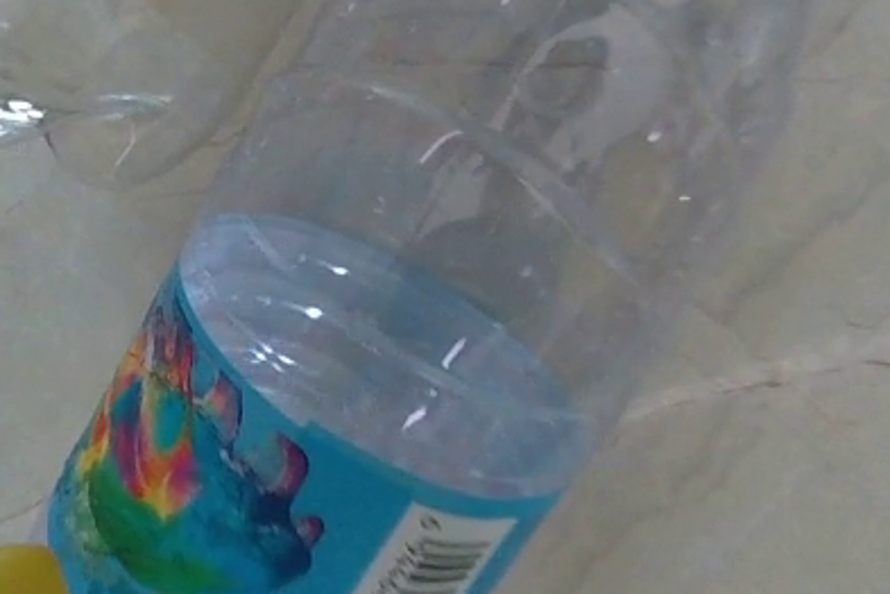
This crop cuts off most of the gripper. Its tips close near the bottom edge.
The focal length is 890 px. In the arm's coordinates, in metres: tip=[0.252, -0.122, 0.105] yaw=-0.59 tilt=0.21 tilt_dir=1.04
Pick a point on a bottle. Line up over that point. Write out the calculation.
Bottle: pixel (460, 223)
Going straight down, the gripper lands at: (514, 471)
Offset right in the picture ≈ -0.007 m
Offset up in the picture ≈ 0.032 m
Picture right, in the arm's axes = (cos(yaw), sin(yaw)) = (cos(-0.59), sin(-0.59)) = (0.831, -0.556)
Picture up, in the arm's axes = (-sin(yaw), cos(yaw)) = (0.556, 0.831)
Move = offset right × picture right + offset up × picture up = -0.007 × (0.831, -0.556) + 0.032 × (0.556, 0.831) = (0.012, 0.030) m
New position = tip + move = (0.252, -0.122) + (0.012, 0.030) = (0.264, -0.092) m
Length of the move = √(0.012² + 0.030²) = 0.032 m
Lined up to begin with (within 0.02 m)? 0.032 ≥ 0.02, so no
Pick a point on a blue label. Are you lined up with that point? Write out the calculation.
Blue label: pixel (270, 579)
Going straight down, the gripper lands at: (514, 471)
Offset right in the picture ≈ -0.031 m
Offset up in the picture ≈ -0.011 m
Picture right, in the arm's axes = (cos(yaw), sin(yaw)) = (cos(-0.59), sin(-0.59)) = (0.831, -0.556)
Picture up, in the arm's axes = (-sin(yaw), cos(yaw)) = (0.556, 0.831)
Move = offset right × picture right + offset up × picture up = -0.031 × (0.831, -0.556) + (-0.011) × (0.556, 0.831) = (-0.032, 0.008) m
New position = tip + move = (0.252, -0.122) + (-0.032, 0.008) = (0.220, -0.114) m
Length of the move = √((-0.032)² + 0.008²) = 0.033 m
Lined up (within 0.02 m)? 0.033 ≥ 0.02, so no
